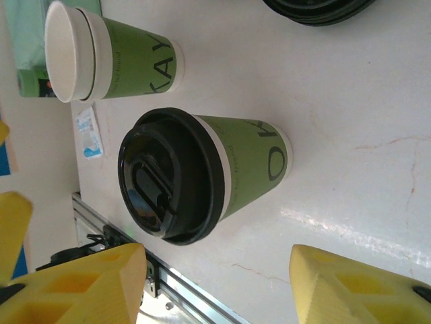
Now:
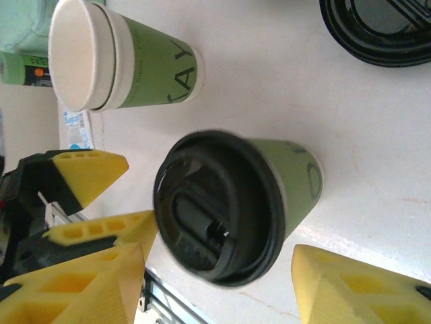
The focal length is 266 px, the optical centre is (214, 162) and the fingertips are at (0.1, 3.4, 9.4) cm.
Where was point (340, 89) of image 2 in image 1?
[293, 55]
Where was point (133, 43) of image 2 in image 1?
[110, 37]
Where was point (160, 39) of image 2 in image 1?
[137, 33]
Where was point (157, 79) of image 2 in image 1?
[137, 69]
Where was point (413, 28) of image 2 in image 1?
out of view
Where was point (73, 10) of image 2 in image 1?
[60, 16]
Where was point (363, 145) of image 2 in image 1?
[318, 102]
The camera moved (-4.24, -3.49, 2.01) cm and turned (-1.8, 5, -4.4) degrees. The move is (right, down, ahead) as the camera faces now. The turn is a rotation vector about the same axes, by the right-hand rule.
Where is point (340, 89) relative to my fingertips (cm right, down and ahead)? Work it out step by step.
In image 1: (293, 55)
Lens distortion: small
Corrected for the turn = (293, 55) rotated by (1.8, -5, 4.4) degrees = (277, 53)
Shift in x = 277 - 340 = -63 px
Pixels from centre = 277 - 214 = 63 px
Depth = (focal length * move right - pixels from centre * move ahead) / shift = (266 * (-4.24) - 63 * 2.01) / (-63) = (-1127.84 - 126.63) / (-63) = -1254.47 / (-63) = 19.9 cm
Right of the camera = (x - centre x) * depth / focal length = (340 - 214) * 19.9 / 266 = 9.4 cm
Down from the camera = (y - centre y) * depth / focal length = (89 - 162) * 19.9 / 266 = -5.5 cm
From the fingertips = (right, down, depth) - fingertips = (9.4, -5.5, 19.9) - (0.1, 3.4, 9.4) = (9.3, -8.9, 10.5) cm
Between the fingers? no
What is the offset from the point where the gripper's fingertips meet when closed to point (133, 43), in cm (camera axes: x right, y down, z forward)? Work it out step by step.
In image 1: (110, 37)
Lens distortion: small
Corrected for the turn = (110, 37) rotated by (1.8, -5, 4.4) degrees = (91, 13)
Shift in x = 91 - 133 = -42 px
Pixels from centre = 91 - 214 = -123 px
Depth = (focal length * move right - pixels from centre * move ahead) / shift = (266 * (-4.24) - (-123) * 2.01) / (-42) = (-1127.84 - (-247.23)) / (-42) = -880.61 / (-42) = 21.0 cm
Right of the camera = (x - centre x) * depth / focal length = (133 - 214) * 21.0 / 266 = -6.4 cm
Down from the camera = (y - centre y) * depth / focal length = (43 - 162) * 21.0 / 266 = -9.4 cm
From the fingertips = (right, down, depth) - fingertips = (-6.4, -9.4, 21.0) - (0.1, 3.4, 9.4) = (-6.5, -12.8, 11.6) cm
Between the fingers? no
